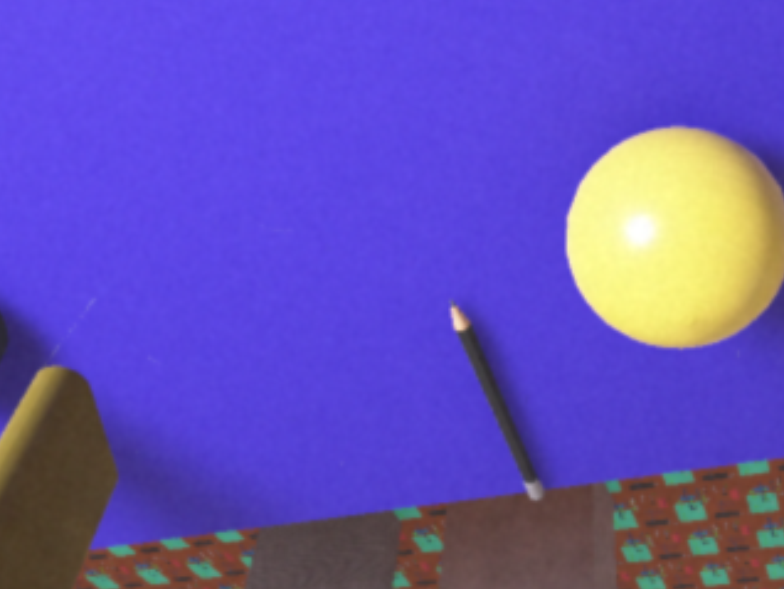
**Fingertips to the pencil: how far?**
The separation between the fingertips and the pencil measures 26.6 centimeters.

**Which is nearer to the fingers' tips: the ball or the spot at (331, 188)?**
Of the ball and the spot at (331, 188), the fingers are closer to the ball.

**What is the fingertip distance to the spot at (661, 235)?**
The spot at (661, 235) is located 13.8 centimeters from the end effector's fingertips.

